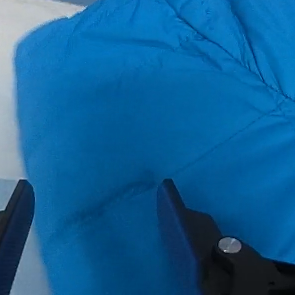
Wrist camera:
| true distance the spot at pixel x=179, y=254 to the spot at pixel x=78, y=5 | 478 mm |
| distance camera to the spot at pixel x=179, y=254 | 87 mm |
| viewer distance to the spot at pixel x=27, y=24 | 371 mm |
| 3D dist the spot at pixel x=178, y=250 to the spot at pixel x=208, y=293 | 20 mm |
